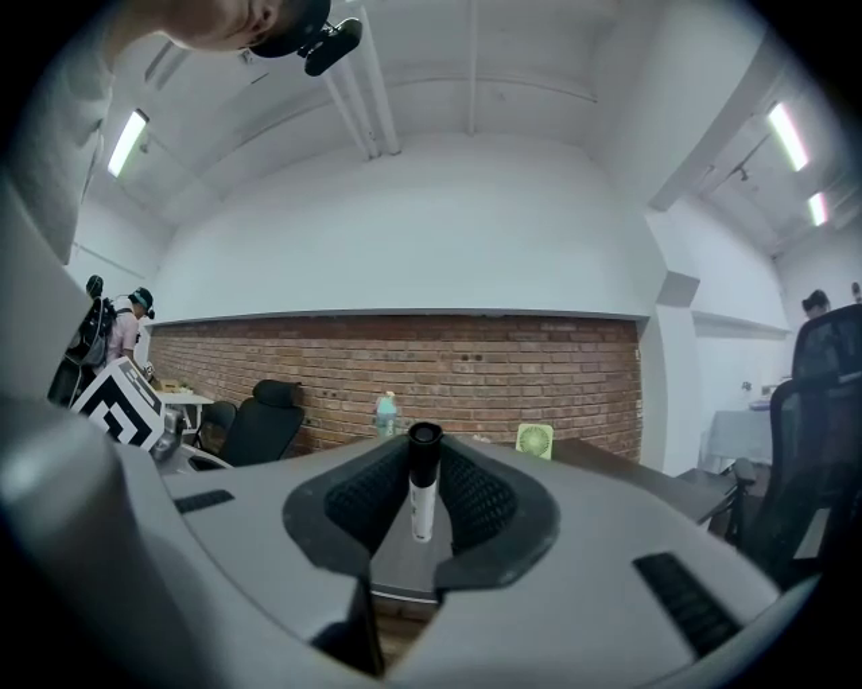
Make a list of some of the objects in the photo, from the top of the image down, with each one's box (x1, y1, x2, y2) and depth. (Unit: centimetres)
1. black office chair: [189, 379, 304, 471], 87.1 cm
2. clear teal bottle: [374, 392, 397, 437], 75.5 cm
3. black cap: [408, 423, 443, 488], 8.7 cm
4. green square fan: [516, 424, 554, 459], 67.0 cm

